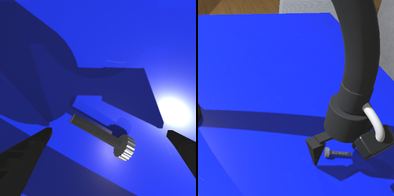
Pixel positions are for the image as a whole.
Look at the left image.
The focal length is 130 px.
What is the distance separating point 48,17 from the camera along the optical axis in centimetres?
8.1

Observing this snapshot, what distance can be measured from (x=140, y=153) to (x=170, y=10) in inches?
4.44

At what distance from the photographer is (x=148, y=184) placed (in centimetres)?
13.0

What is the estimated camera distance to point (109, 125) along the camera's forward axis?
0.107 m

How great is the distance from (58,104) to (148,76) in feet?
0.233

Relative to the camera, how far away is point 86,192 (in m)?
0.134

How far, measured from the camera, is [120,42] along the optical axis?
3.36 inches

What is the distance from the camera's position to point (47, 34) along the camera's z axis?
84 mm

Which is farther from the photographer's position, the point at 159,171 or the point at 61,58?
the point at 159,171

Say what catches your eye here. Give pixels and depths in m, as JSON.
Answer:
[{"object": "bolt", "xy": [121, 145], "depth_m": 0.098}]

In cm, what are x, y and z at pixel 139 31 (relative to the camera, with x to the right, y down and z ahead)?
(2.7, -4.4, 8.3)

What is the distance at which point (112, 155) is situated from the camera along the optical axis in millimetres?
118

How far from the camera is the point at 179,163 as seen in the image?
0.120m

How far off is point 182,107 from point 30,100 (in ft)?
0.393

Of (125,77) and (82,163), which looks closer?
(125,77)

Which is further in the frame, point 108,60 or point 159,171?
point 159,171

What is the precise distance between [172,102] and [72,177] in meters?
0.116

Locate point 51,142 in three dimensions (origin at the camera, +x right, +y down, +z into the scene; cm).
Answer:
(-4.1, 3.9, 11.3)
